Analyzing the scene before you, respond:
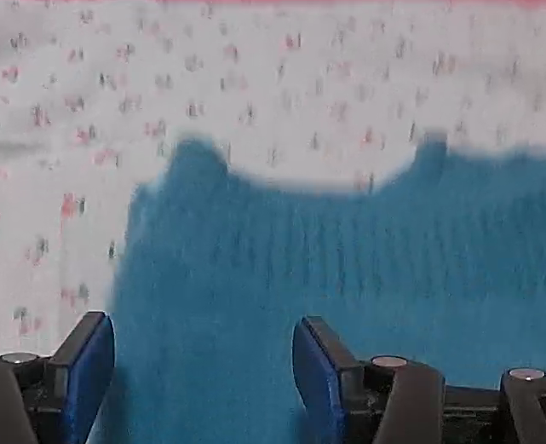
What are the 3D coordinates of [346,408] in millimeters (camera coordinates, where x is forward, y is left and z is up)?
(107, -13, -32)

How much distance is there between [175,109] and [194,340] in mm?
216

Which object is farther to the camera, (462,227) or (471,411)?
(462,227)

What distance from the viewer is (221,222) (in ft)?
0.80

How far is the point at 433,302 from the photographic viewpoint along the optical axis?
0.25 metres

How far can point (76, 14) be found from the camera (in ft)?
1.52

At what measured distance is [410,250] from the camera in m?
0.27

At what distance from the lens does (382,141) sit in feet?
1.26

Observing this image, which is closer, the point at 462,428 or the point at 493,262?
the point at 462,428

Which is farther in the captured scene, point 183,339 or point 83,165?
point 83,165

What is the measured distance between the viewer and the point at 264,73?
16.86 inches

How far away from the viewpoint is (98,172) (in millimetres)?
333

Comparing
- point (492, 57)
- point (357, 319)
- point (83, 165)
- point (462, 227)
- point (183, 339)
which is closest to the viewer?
point (183, 339)

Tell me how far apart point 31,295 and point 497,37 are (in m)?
0.42

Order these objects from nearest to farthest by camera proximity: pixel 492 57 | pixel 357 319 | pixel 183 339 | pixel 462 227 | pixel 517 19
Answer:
pixel 183 339 → pixel 357 319 → pixel 462 227 → pixel 492 57 → pixel 517 19

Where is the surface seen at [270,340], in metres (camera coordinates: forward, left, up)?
(0.219, 0.001, -0.041)

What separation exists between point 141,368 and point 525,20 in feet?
1.63

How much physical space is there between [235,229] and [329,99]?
0.641ft

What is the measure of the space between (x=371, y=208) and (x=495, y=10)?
0.36 m

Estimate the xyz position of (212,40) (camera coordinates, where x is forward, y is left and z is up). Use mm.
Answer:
(455, 43, 134)

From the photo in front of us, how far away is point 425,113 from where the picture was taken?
16.16 inches

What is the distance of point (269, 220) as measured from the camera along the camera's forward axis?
10.13 inches

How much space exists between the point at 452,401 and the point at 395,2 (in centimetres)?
48.8
